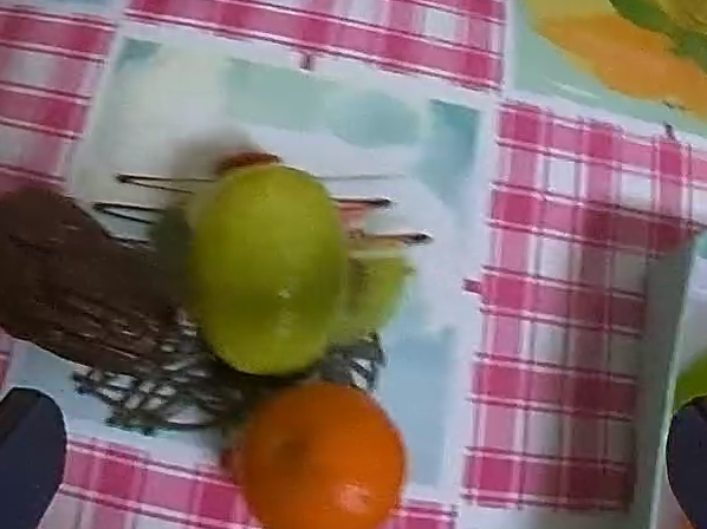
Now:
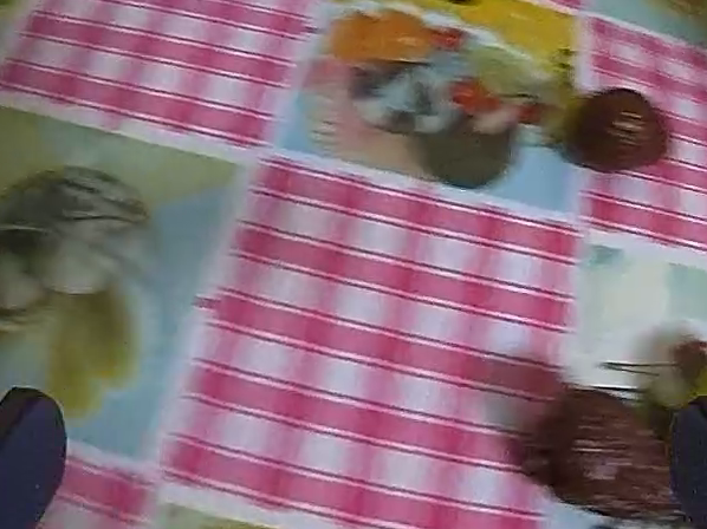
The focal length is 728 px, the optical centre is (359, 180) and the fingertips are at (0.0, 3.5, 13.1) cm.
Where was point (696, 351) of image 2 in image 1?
[251, 165]
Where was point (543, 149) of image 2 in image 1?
out of view
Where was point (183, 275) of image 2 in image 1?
out of view
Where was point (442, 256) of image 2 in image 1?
out of view
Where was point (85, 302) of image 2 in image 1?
out of view
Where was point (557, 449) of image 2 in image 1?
out of view
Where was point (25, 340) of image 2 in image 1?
out of view
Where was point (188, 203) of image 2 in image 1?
out of view
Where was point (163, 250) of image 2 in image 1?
out of view
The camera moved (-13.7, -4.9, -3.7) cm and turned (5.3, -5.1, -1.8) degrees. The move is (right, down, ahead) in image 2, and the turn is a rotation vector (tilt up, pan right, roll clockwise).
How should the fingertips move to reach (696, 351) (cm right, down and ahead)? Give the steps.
Same point in image 1: (251, 165)
Lens distortion: too large to triangulate
Depth ≈ 24.3 cm
Right of the camera ≈ 12.5 cm
Down from the camera ≈ 6.3 cm
From the fingertips = (right, down, depth) - fingertips = (12.5, 6.3, 24.3) - (0.0, 3.5, 13.1) = (12.5, 2.8, 11.2) cm
Would the fingertips close on that exact spot? no
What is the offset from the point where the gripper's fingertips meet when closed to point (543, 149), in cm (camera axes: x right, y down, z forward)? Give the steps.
Same point in image 1: out of view, so can't triangulate
Depth ≈ 27.8 cm
Right of the camera ≈ 7.2 cm
Down from the camera ≈ -1.2 cm
From the fingertips = (right, down, depth) - fingertips = (7.2, -1.2, 27.8) - (0.0, 3.5, 13.1) = (7.2, -4.7, 14.7) cm
Would the fingertips close on that exact spot? no
